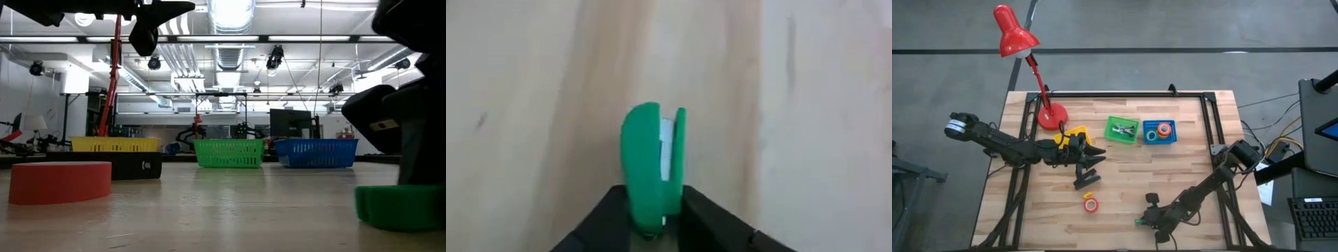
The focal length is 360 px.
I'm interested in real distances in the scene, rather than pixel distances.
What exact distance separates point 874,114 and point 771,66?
0.123 feet

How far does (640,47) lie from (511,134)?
0.188 feet

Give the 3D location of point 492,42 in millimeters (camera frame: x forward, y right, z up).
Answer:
(134, -69, 33)

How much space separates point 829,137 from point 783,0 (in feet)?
0.197

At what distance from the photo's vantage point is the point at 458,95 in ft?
0.402

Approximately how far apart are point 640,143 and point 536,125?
0.041 meters

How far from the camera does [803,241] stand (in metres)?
0.108

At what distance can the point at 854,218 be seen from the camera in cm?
11.2

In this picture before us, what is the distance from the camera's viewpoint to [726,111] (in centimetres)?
12.6

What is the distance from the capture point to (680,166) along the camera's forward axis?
0.103 m

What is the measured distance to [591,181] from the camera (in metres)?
0.111

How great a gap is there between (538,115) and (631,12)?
0.185ft

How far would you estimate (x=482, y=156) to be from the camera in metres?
0.113

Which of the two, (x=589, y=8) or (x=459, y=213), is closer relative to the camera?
(x=459, y=213)

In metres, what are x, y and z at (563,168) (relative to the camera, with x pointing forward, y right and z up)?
(0.113, -0.035, -0.014)

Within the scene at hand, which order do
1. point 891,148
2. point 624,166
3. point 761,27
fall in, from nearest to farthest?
point 624,166 → point 891,148 → point 761,27

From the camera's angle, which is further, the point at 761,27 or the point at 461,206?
the point at 761,27

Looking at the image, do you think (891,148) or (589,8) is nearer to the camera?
(891,148)

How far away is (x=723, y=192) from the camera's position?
11.3cm

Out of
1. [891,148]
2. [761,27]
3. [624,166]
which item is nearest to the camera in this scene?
[624,166]

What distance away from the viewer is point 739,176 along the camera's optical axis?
0.116 metres

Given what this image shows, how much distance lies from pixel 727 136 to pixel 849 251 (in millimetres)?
49

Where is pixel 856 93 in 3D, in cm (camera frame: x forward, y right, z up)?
(13.3, 6.4, 1.1)
